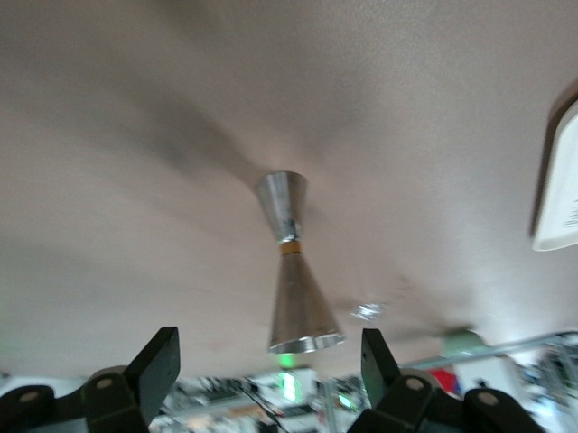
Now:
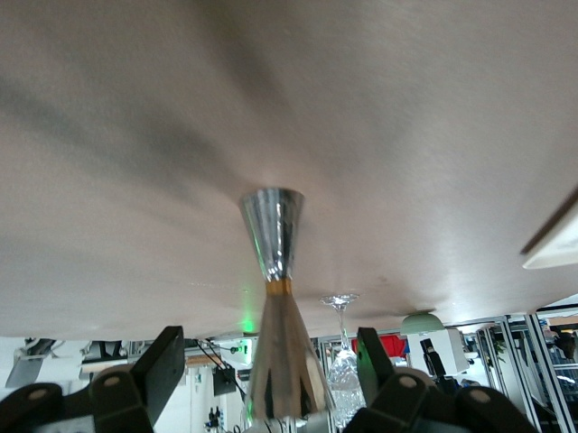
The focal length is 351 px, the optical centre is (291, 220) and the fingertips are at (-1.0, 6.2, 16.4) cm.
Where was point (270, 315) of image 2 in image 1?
[284, 276]
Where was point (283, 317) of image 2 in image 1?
[297, 277]
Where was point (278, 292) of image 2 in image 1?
[290, 251]
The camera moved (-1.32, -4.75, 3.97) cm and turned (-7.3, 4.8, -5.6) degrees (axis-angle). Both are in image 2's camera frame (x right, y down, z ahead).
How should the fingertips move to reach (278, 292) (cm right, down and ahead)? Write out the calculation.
In image 1: (290, 251)
Lens distortion: small
Without the rotation = (290, 251) rotated by (7.3, -4.8, 5.6) degrees = (260, 205)
Disparity in y = 205 − 292 = -87 px
Pixels from centre = 205 − 220 = -15 px
Depth = (focal length × move down − pixels from centre × move ahead) ÷ disparity = (351 × (-4.75) − (-15) × 3.97) ÷ (-87) = (-1667.25 − (-59.55)) ÷ (-87) = -1607.7 ÷ (-87) = 18.5 cm
Right of the camera = (x − centre x) × depth ÷ focal length = (278 − 291) × 18.5 ÷ 351 = -0.7 cm
Down from the camera = (y − centre y) × depth ÷ focal length = (292 − 220) × 18.5 ÷ 351 = 3.8 cm
From the fingertips = (right, down, depth) − fingertips = (-0.7, 3.8, 18.5) − (-1.0, 6.2, 16.4) = (0.3, -2.4, 2.1) cm
Would the fingertips close on that exact spot? no
